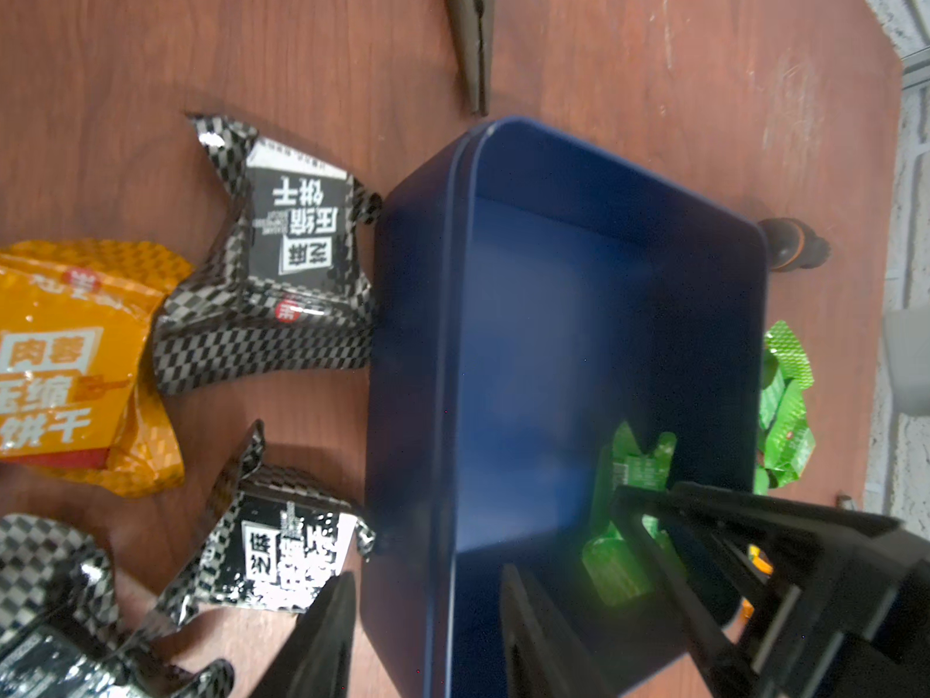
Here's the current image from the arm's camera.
Camera frame question: should the TCP go up or down to point at the black packet @ (274, 309)?
Shift up, then it points at the black packet @ (274, 309).
Give the along-axis distance from the fingertip plane to the black packet @ (274, 309).
Approximately 1.9 inches.
Must the jaws be moved left so they line up with the green packet @ (625, 467)? (yes/no)
no
